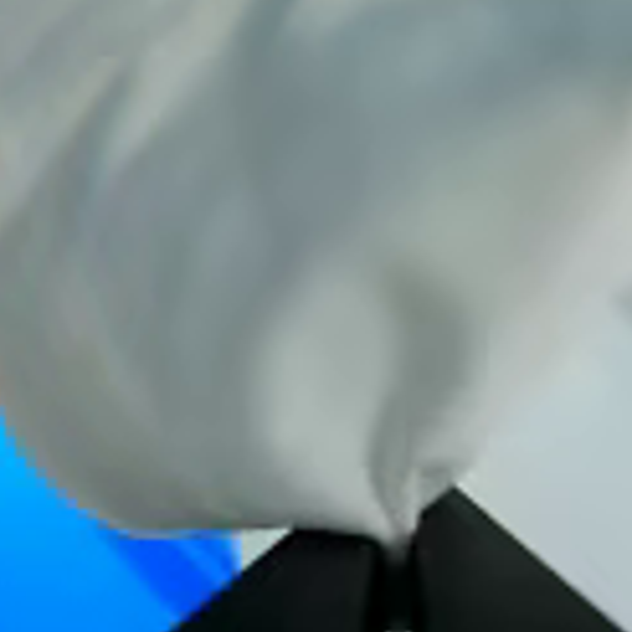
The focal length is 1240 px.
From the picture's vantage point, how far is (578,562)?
12.14 inches

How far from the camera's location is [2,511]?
268mm

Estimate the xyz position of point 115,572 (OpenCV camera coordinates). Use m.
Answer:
(-0.045, 0.058, 0.279)

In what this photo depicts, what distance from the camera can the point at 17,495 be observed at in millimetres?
268

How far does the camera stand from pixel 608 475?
304 mm

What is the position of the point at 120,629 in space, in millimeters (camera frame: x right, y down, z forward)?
(-45, 72, 284)

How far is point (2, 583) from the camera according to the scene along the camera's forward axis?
0.27m

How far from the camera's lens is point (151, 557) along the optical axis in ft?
0.92

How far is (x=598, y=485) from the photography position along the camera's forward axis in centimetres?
30.4

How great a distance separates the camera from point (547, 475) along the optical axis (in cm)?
29.9

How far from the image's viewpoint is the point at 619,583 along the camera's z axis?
0.31 metres
